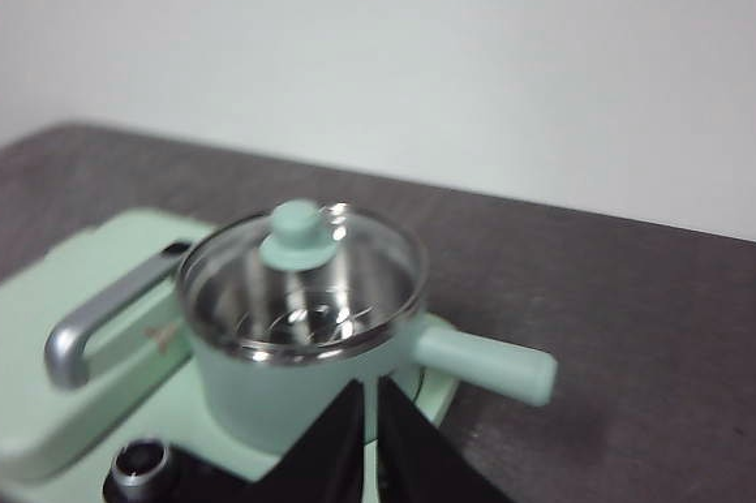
How far in front of the tool tip does the steamer seen at 283,396 sit along the gripper's axis, ignoring sideways offset? Tell me briefly.

The steamer seen at 283,396: 0.179 m.

Is the steamer seen at 283,396 rightward of where the gripper currently is? Write 1 for yes and 0 for no.

0

